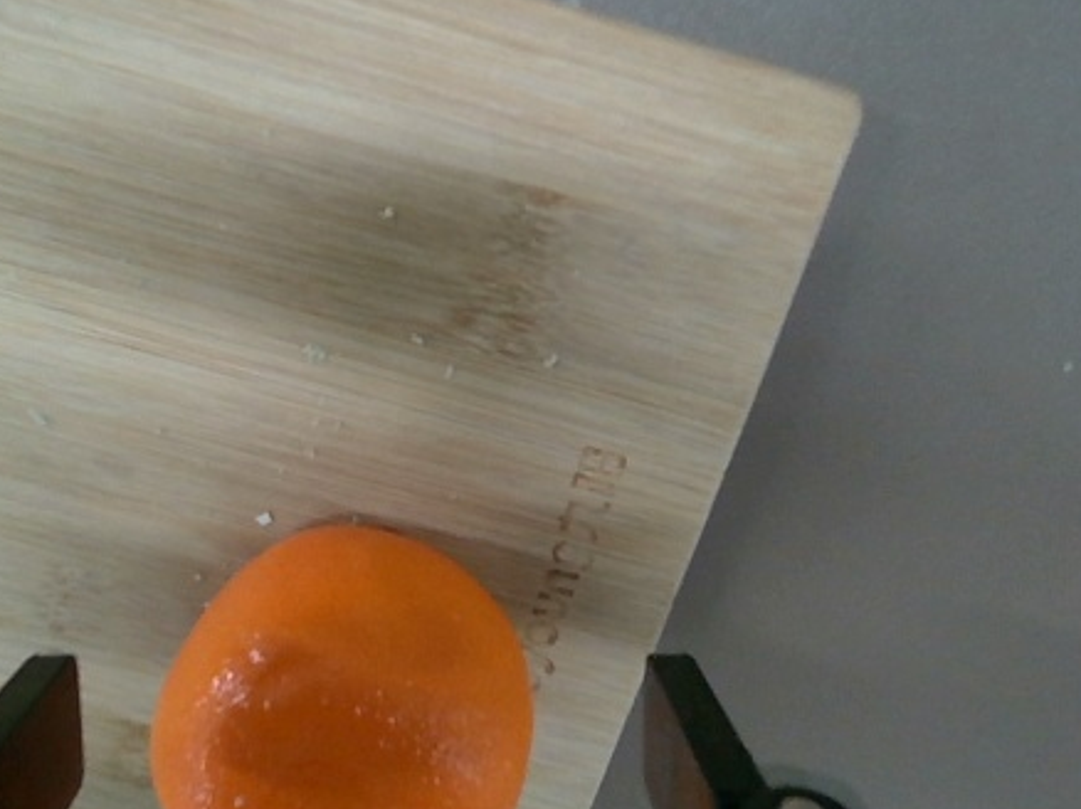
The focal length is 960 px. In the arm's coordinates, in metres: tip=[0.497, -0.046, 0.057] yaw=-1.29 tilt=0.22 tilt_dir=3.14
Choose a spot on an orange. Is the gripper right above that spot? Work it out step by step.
Orange: pixel (344, 736)
Where the gripper would land: (367, 662)
Gap right in the image ~ -0.004 m
Gap up in the image ~ -0.010 m
Image right, in the arm's axes = (cos(yaw), sin(yaw)) = (cos(-1.29), sin(-1.29)) = (0.277, -0.961)
Image up, in the arm's axes = (-sin(yaw), cos(yaw)) = (0.961, 0.277)
Move = gap right * image right + gap up * image up = -0.004 * (0.277, -0.961) + (-0.010) * (0.961, 0.277) = (-0.011, 0.001) m
Goal = tip + move = (0.497, -0.046) + (-0.011, 0.001) = (0.486, -0.045) m
Length of the move = sqrt((-0.011)**2 + 0.001**2) = 0.011 m
Lined up (within 0.02 m)? 0.011 < 0.02, so yes
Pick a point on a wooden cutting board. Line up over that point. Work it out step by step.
Wooden cutting board: pixel (129, 230)
Where the gripper would land: (367, 662)
Gap right in the image ~ -0.052 m
Gap up in the image ~ 0.067 m
Image right, in the arm's axes = (cos(yaw), sin(yaw)) = (cos(-1.29), sin(-1.29)) = (0.277, -0.961)
Image up, in the arm's axes = (-sin(yaw), cos(yaw)) = (0.961, 0.277)
Move = gap right * image right + gap up * image up = -0.052 * (0.277, -0.961) + 0.067 * (0.961, 0.277) = (0.050, 0.069) m
Goal = tip + move = (0.497, -0.046) + (0.050, 0.069) = (0.547, 0.023) m
Length of the move = sqrt(0.050**2 + 0.069**2) = 0.085 m
Lined up already (within 0.02 m)? 0.085 >= 0.02, so no
